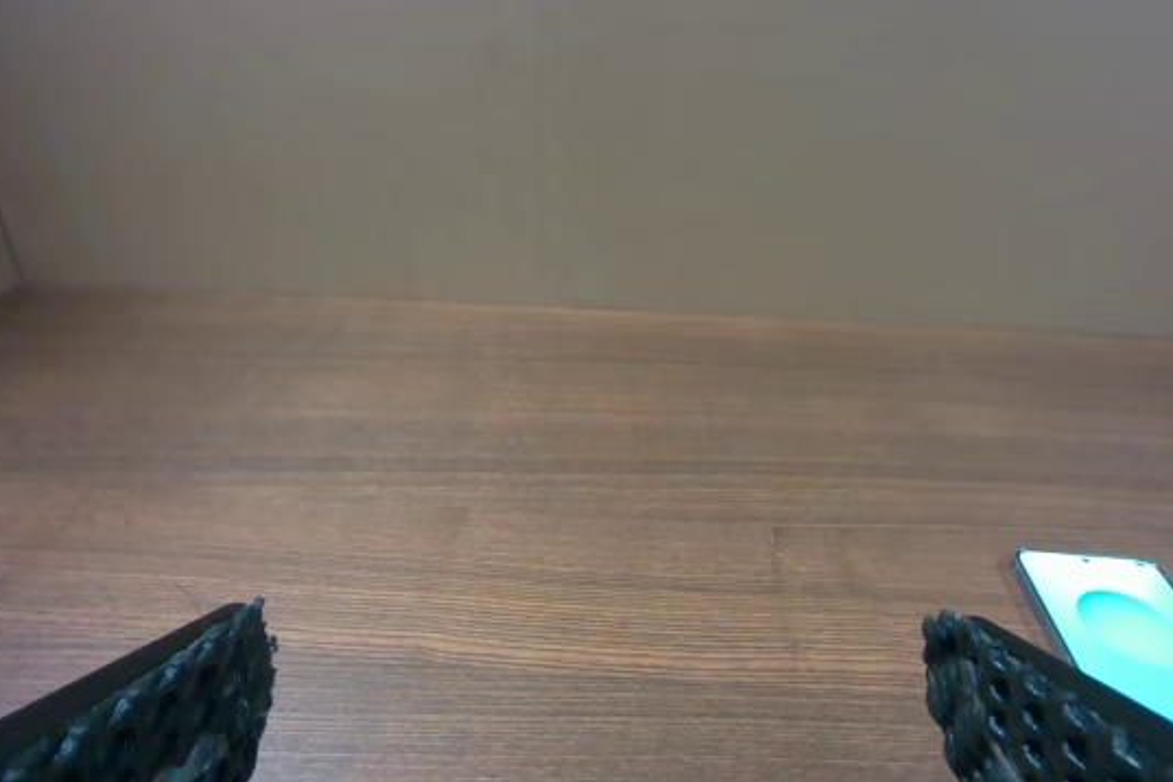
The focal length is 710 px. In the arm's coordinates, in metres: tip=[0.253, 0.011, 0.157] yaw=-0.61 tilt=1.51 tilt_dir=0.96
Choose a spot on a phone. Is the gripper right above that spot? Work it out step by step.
Phone: at (1134, 641)
Going straight down, the gripper lands: below the image
Offset right in the image ≈ 0.242 m
Offset up in the image ≈ 0.155 m
Image right, in the arm's axes = (cos(yaw), sin(yaw)) = (cos(-0.61), sin(-0.61)) = (0.820, -0.573)
Image up, in the arm's axes = (-sin(yaw), cos(yaw)) = (0.573, 0.820)
Move = offset right × image right + offset up × image up = 0.242 × (0.820, -0.573) + 0.155 × (0.573, 0.820) = (0.287, -0.012) m
Goal = tip + move = (0.253, 0.011) + (0.287, -0.012) = (0.540, -0.001) m
Distance to move = √(0.287² + (-0.012)²) = 0.287 m
Lined up (within 0.02 m)? 0.287 ≥ 0.02, so no
